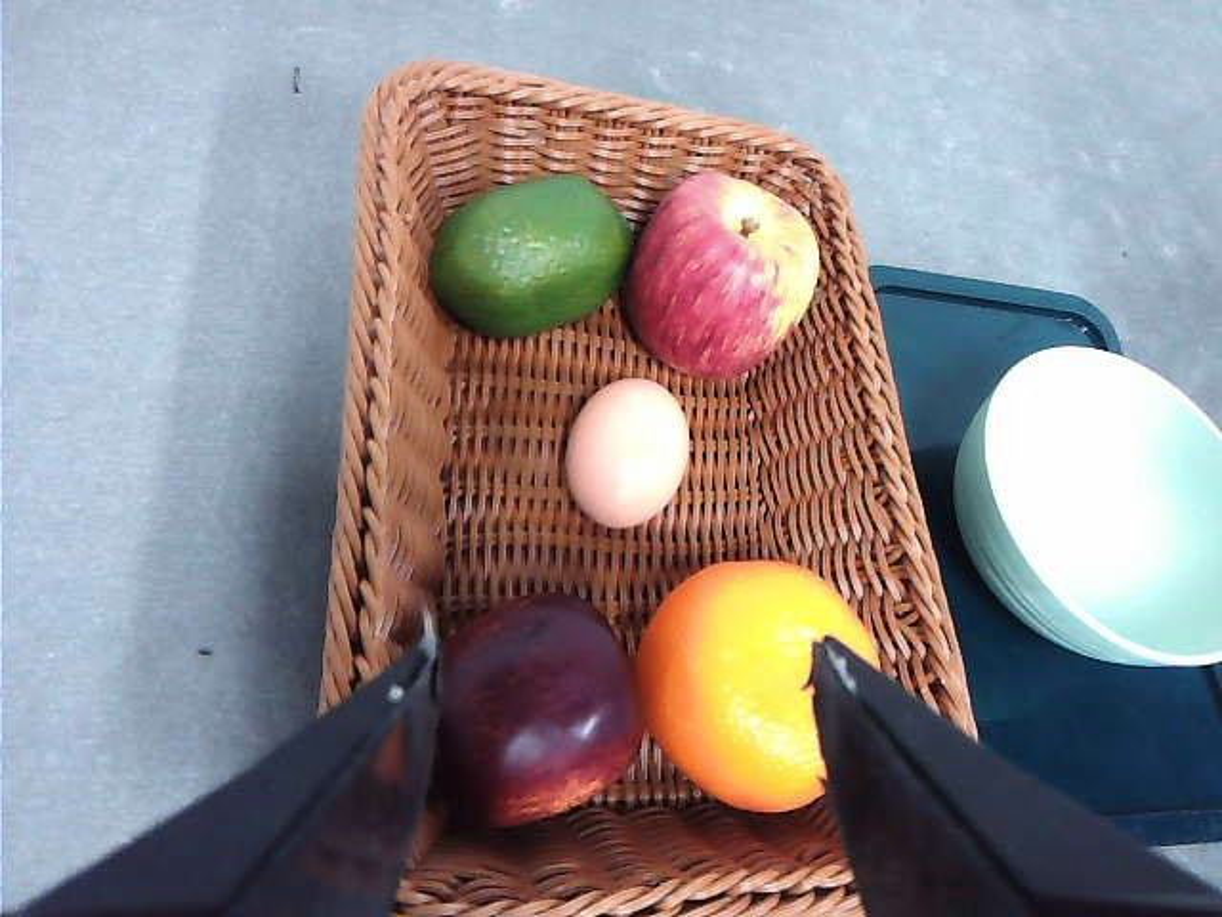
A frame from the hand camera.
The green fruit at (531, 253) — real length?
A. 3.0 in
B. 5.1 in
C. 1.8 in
A. 3.0 in
